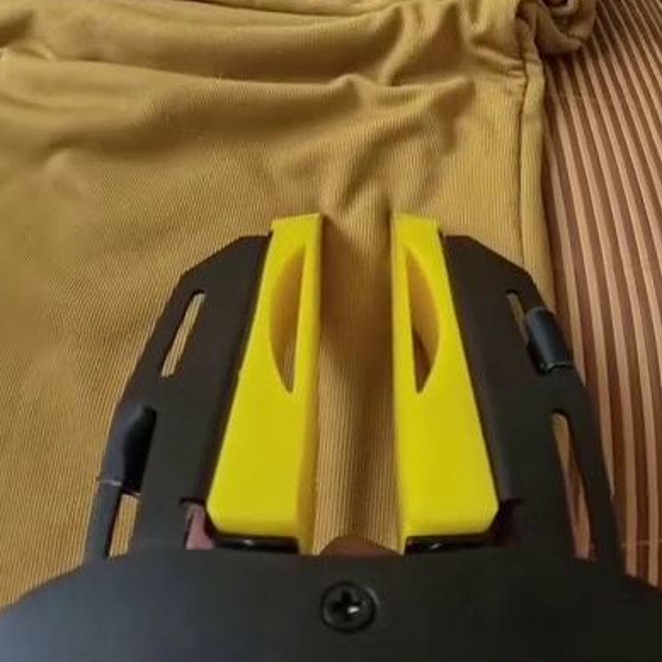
(1) I need to know which of point 138,194 and point 467,382 is farther from the camera.
[A] point 138,194
[B] point 467,382
Solution: A
(2) Next, the distance between point 138,194 and point 467,382.
[A] 7.1 cm
[B] 14.0 cm
[C] 3.6 cm
Solution: B
(3) Depth-wise, how much farther is point 104,2 than point 51,358?
[A] 5.3 cm
[B] 1.4 cm
[C] 0.7 cm
[D] 2.7 cm
Solution: A
(4) Point 623,598 or point 210,34: which one is farther away from the camera?
[A] point 623,598
[B] point 210,34
Solution: B
(5) what depth is point 547,38 at
[A] 18.3 cm
[B] 10.2 cm
Solution: A
(6) Can you estimate how far point 623,598 is from point 51,358?
[A] 41.1 cm
[B] 9.9 cm
[C] 25.6 cm
[D] 15.9 cm
Solution: D
(7) Estimate how far point 104,2 lies from point 547,38 in the physical scene.
[A] 47.9 cm
[B] 23.0 cm
Solution: B
